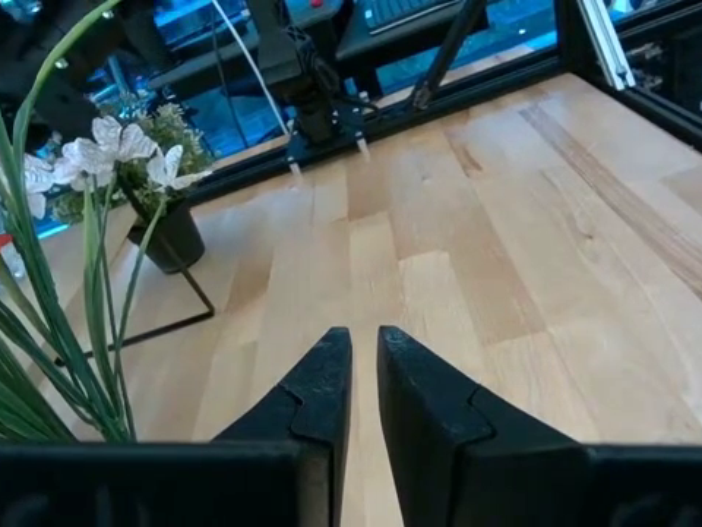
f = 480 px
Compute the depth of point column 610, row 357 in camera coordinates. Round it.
31cm
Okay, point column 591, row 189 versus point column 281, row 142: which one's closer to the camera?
Point column 591, row 189
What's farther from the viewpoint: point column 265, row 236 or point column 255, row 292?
Point column 265, row 236
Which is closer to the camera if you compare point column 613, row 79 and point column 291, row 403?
Point column 291, row 403
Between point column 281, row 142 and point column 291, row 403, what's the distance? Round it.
77cm
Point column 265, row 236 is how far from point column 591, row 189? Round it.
37cm
